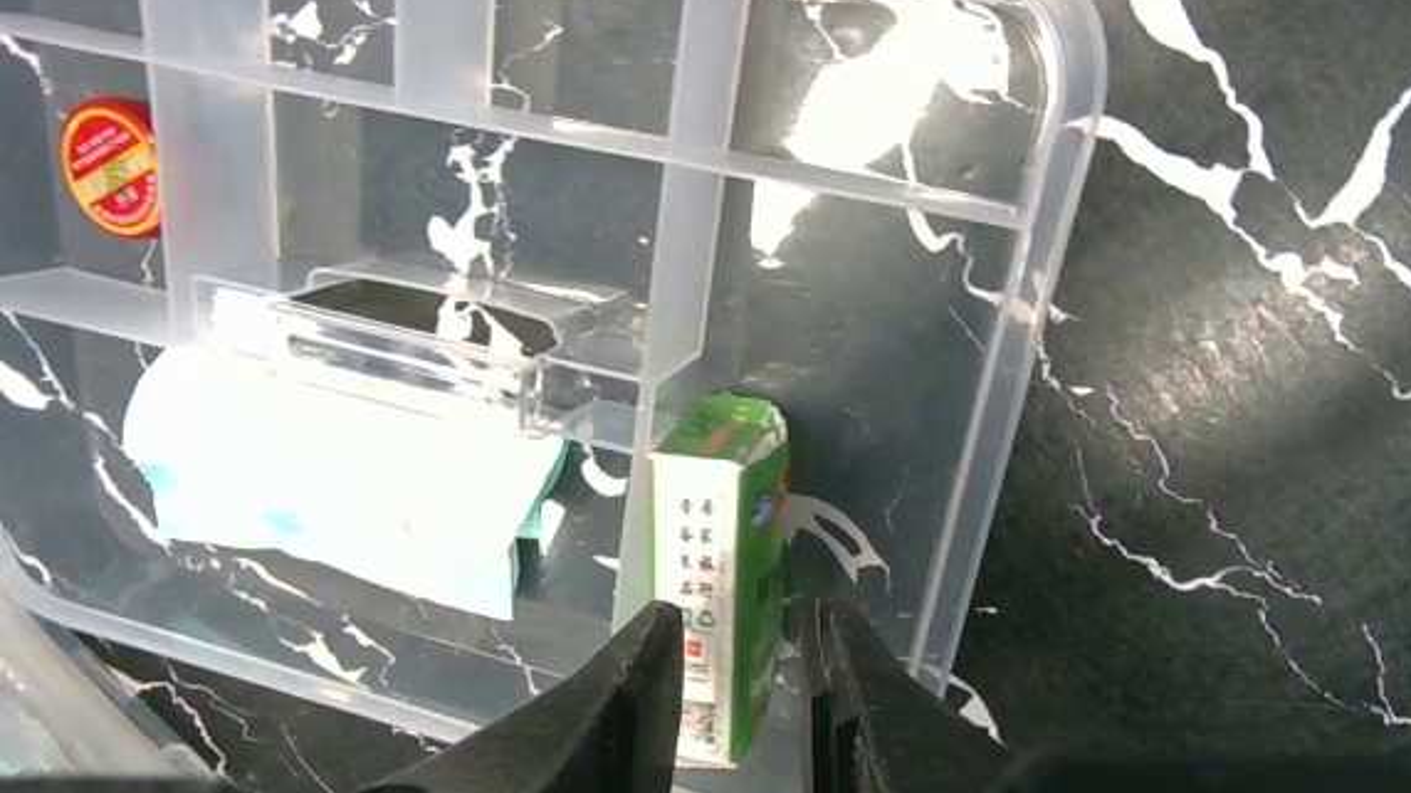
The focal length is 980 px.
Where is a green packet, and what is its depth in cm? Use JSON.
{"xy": [722, 463], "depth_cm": 14.8}
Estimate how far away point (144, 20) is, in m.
0.183
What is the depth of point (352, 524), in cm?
19.7
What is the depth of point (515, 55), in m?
0.169
